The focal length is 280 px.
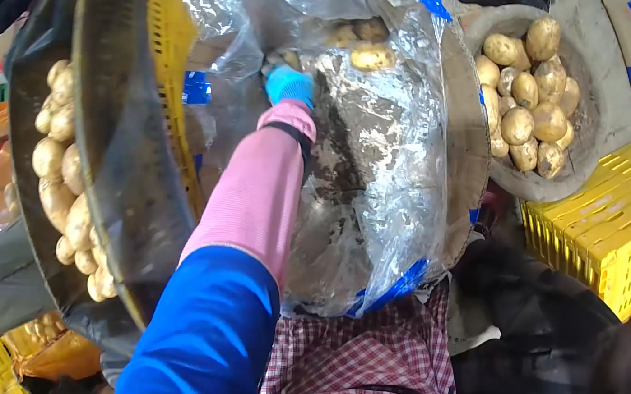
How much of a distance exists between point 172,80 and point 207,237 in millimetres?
275

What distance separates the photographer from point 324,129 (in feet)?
1.851

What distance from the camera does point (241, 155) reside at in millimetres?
309

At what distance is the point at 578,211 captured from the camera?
32.1 centimetres

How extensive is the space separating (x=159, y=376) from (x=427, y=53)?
1.370ft

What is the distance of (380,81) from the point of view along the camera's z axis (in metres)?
0.489

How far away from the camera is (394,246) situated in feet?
1.189

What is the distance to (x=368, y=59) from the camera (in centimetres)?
45.7

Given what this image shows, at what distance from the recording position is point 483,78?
399 mm

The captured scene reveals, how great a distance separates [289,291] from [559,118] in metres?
0.550

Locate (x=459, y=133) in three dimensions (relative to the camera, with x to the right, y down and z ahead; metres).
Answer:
(0.205, -0.093, 0.352)

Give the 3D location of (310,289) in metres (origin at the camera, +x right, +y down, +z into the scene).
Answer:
(-0.007, 0.132, 0.383)

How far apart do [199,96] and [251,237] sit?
0.791 feet

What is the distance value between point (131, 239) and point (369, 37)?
1.594 feet

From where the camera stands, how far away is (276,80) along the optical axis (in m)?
0.467

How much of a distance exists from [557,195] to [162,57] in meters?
0.719

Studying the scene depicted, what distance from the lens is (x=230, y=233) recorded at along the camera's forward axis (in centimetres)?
22.6

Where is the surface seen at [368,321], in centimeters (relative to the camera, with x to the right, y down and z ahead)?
(9.9, 23.1, 47.2)
